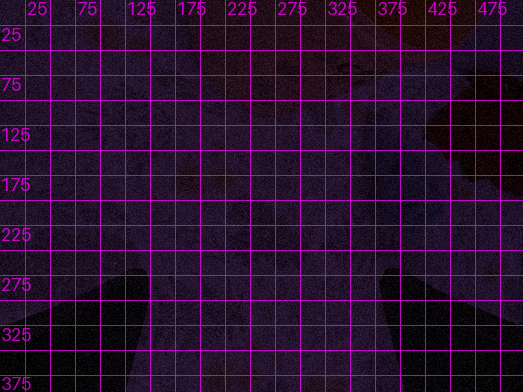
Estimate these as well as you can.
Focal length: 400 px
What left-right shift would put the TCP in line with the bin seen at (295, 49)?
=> 2.2 cm to the right, approximately.
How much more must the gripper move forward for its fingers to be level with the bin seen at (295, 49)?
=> 26.4 cm along the approach axis.
